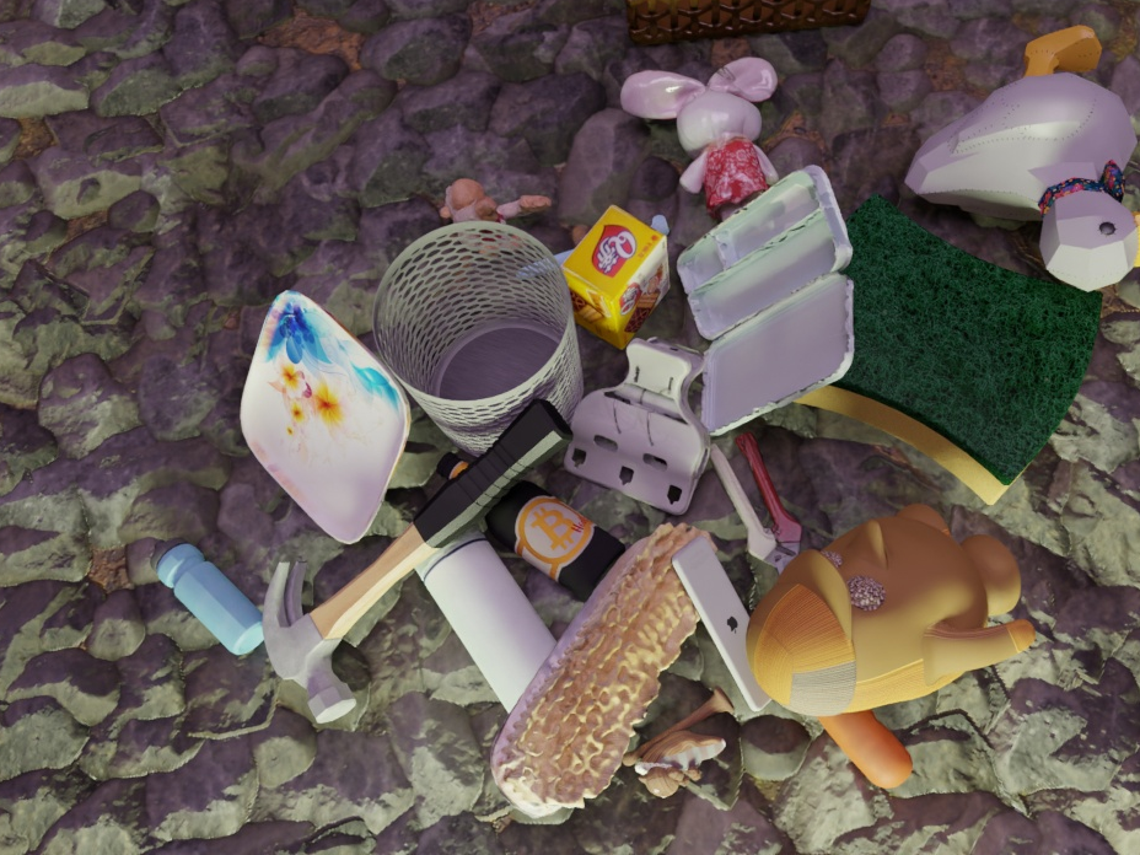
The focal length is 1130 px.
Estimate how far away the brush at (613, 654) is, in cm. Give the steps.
Opposite edges: (708, 536), (518, 812)
True size parallel to the image plane ≈ 26.4 cm
Size in the image = √((708 - 518)² + (812 - 536)²) = 335 px
Distance = focal length × true size / size in the image = 1130 × 26.4 / 335 = 89.1 cm
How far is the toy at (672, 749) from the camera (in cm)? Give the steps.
Opposite edges: (640, 779), (733, 711)
True size parallel to the image plane ≈ 9.4 cm
Size in the image = √((733 - 640)² + (779 - 711)²) = 115 px
Distance = focal length × true size / size in the image = 1130 × 9.4 / 115 = 92.4 cm
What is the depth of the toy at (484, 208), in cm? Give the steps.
Opposite edges: (448, 185), (548, 208)
True size parallel to the image plane ≈ 9.9 cm
Size in the image = √((548 - 448)² + (208 - 185)²) = 103 px
Distance = focal length × true size / size in the image = 1130 × 9.9 / 103 = 108.6 cm
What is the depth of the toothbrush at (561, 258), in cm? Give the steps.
Opposite edges: (519, 270), (669, 225)
True size parallel to the image plane ≈ 15.1 cm
Size in the image = √((669 - 519)² + (270 - 225)²) = 157 px
Distance = focal length × true size / size in the image = 1130 × 15.1 / 157 = 108.7 cm
